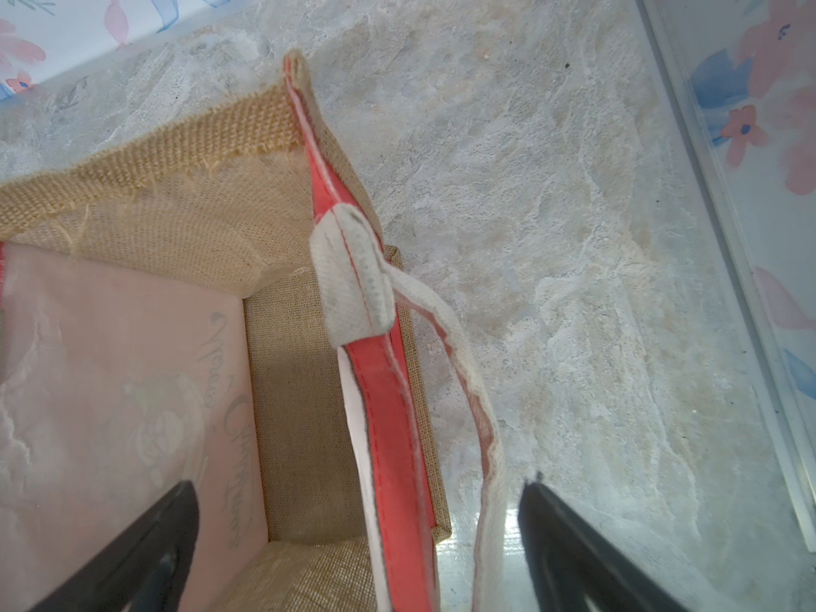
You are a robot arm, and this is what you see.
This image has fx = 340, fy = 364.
Question: What lateral and vertical jog brings the TCP onto the line toward the canvas bag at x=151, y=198? Use centimetres.
Answer: Left: 10.0 cm and up: 5.9 cm

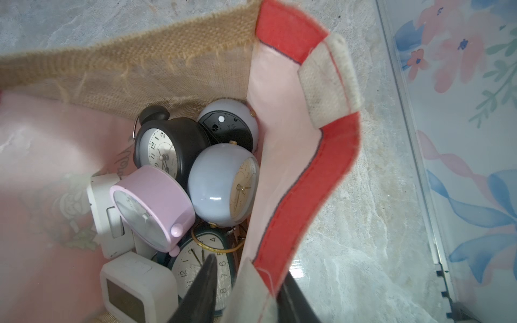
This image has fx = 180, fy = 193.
Question: What lateral and vertical jog brings the TCP onto the line toward the white alarm clock at x=139, y=288? Use centimetres.
Answer: Left: 10.6 cm and down: 9.0 cm

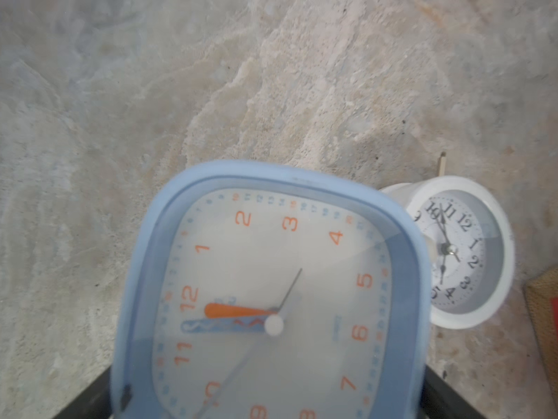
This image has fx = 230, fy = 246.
Question: What lateral and vertical jog brings the TCP onto the line toward the clock at x=458, y=215? Use centimetres.
Answer: Right: 11.0 cm and up: 2.2 cm

